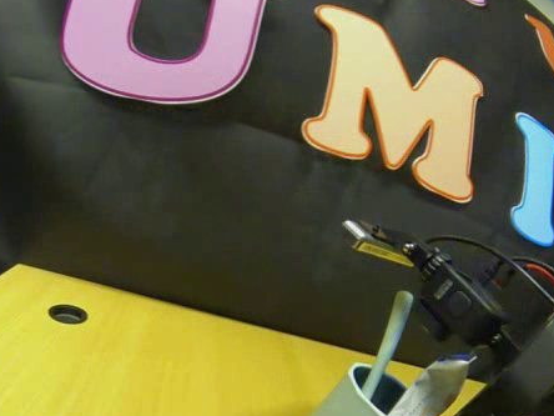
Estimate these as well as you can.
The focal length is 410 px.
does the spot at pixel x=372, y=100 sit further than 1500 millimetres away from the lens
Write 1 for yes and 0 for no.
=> 0
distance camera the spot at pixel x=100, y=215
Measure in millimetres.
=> 555 millimetres
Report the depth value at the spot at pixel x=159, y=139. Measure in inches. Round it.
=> 22 inches
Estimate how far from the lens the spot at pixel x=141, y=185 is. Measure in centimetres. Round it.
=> 56 centimetres
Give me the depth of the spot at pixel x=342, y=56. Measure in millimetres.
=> 592 millimetres
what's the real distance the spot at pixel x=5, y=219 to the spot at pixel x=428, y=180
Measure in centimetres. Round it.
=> 70 centimetres
